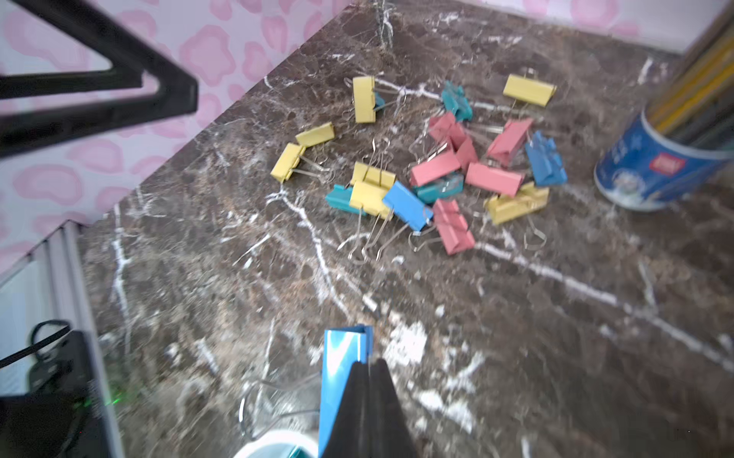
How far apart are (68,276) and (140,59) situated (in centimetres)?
47.4

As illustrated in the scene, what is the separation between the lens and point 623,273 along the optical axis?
0.217 metres

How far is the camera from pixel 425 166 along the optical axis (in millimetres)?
274

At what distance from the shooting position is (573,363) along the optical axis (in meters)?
0.201

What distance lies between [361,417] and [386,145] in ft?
1.020

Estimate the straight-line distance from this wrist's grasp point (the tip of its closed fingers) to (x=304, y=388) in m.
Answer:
0.179

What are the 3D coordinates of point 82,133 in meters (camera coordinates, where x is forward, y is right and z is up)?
(0.089, -0.098, 0.031)

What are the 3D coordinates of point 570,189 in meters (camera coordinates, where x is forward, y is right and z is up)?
(0.258, 0.208, 0.038)

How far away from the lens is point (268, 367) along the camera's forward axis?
25.6 cm

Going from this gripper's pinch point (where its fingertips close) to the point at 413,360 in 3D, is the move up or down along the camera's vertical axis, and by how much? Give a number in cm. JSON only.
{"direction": "down", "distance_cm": 5.8}

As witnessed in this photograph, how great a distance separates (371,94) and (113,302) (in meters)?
0.427

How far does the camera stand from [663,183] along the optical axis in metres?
0.203

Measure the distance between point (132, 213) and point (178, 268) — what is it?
0.158m

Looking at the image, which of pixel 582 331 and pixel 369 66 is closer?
pixel 582 331

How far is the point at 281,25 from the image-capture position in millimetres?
491

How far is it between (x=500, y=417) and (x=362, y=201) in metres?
0.211

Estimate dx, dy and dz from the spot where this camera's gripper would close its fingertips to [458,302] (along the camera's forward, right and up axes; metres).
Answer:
(0.144, 0.088, -0.012)

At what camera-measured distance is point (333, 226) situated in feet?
1.003

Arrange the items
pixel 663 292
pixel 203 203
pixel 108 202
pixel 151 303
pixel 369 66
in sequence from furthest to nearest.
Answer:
pixel 108 202
pixel 369 66
pixel 203 203
pixel 151 303
pixel 663 292

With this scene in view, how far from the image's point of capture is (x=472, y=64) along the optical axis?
36.1 centimetres

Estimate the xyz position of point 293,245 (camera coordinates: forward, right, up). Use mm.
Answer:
(308, -85, -17)

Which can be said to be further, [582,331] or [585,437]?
[582,331]

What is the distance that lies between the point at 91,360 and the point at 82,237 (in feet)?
0.691

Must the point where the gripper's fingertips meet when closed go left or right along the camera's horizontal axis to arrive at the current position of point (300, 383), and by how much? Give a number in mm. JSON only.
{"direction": "left", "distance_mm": 61}

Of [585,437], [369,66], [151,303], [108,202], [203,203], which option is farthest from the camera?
[108,202]

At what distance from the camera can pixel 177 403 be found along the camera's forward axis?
0.264m
